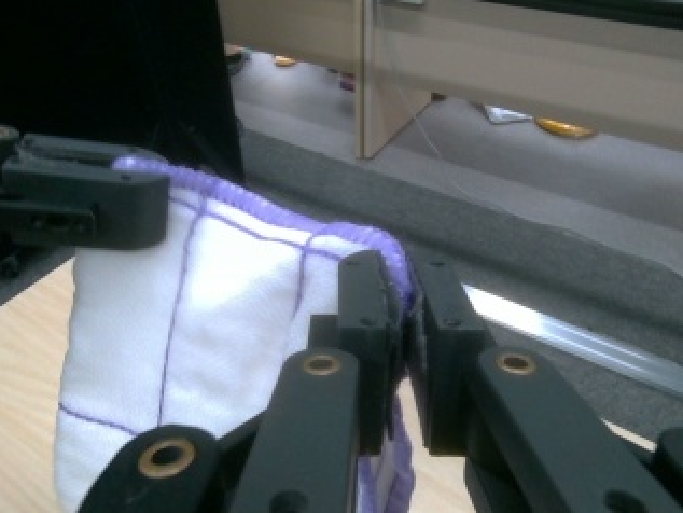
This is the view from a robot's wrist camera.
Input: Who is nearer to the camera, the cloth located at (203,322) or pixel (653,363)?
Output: The cloth located at (203,322).
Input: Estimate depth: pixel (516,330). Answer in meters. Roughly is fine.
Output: About 1.21 meters.
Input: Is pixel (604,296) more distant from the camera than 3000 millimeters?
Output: Nope.
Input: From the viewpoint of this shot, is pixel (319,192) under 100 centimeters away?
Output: Nope.
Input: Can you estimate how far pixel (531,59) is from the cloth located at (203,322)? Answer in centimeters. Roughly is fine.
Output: About 141 centimeters.
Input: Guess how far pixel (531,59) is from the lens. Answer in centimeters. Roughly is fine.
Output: About 129 centimeters.
